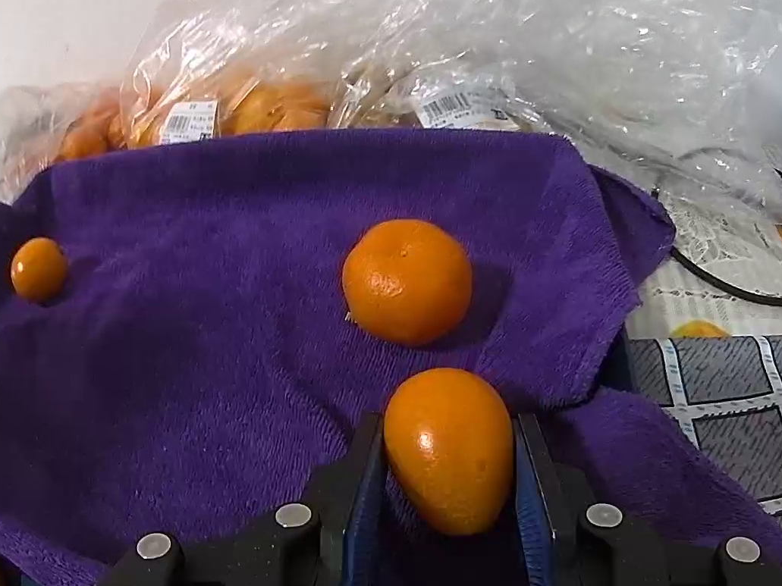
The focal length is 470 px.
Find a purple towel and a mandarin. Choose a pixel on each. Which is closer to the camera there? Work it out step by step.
Purple towel: pixel (197, 278), depth ≈ 18.3 cm
Mandarin: pixel (407, 280), depth ≈ 13.8 cm
Compare the depths: 13.8 < 18.3
Closer to the camera: mandarin
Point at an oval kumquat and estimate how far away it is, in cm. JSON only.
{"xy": [449, 450], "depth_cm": 9.8}
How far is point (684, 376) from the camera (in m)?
0.151
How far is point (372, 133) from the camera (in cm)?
20.4
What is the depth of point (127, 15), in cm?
28.4
